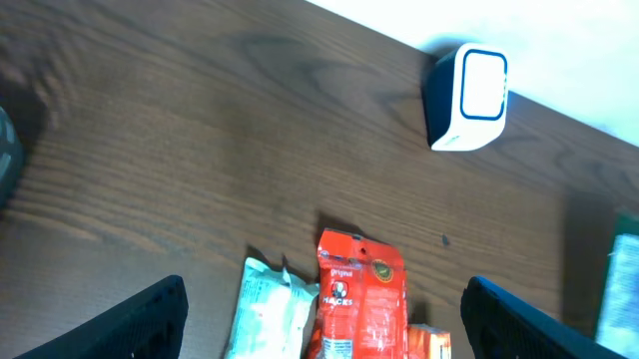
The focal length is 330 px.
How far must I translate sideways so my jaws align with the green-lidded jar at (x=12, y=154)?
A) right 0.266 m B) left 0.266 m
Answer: B)
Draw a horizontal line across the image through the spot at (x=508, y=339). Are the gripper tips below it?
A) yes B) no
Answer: B)
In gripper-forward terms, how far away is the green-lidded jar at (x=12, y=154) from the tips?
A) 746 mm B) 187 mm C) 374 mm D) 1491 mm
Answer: B)
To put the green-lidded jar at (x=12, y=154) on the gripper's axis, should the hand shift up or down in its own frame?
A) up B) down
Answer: B)
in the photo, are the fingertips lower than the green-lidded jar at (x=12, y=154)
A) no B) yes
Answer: B)
